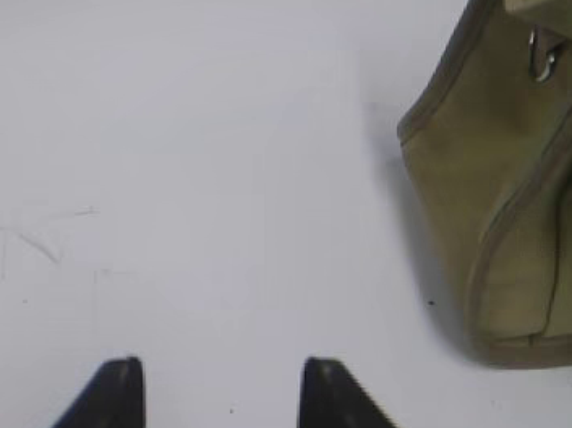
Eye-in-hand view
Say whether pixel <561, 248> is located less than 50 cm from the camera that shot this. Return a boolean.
True
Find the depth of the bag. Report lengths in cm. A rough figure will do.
20
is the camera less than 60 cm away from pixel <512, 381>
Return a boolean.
True
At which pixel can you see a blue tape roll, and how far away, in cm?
Blue tape roll not found.
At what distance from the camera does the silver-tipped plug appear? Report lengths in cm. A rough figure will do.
Not in this picture.
